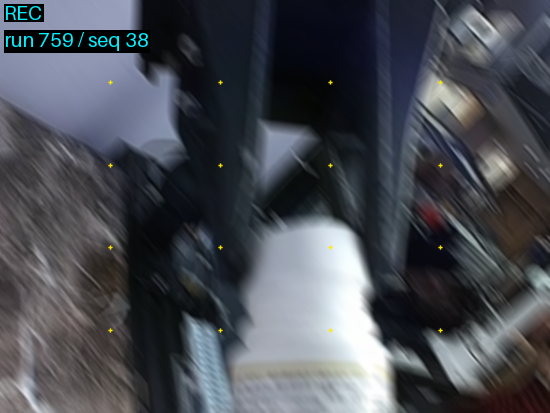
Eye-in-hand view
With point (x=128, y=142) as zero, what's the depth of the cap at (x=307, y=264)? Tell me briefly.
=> Just about -684 mm.
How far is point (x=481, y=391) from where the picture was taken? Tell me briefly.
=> Approximately 1015 mm.
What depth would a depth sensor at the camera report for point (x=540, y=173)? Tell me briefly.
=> Maybe 4959 mm.
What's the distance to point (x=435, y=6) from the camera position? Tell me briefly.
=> I'd say 119 mm.
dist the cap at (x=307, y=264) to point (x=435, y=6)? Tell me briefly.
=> I get 82 mm.
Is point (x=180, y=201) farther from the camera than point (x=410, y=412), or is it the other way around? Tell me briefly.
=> Looks like point (x=180, y=201).
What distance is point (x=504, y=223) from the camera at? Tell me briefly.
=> The camera is 4839 mm from point (x=504, y=223).
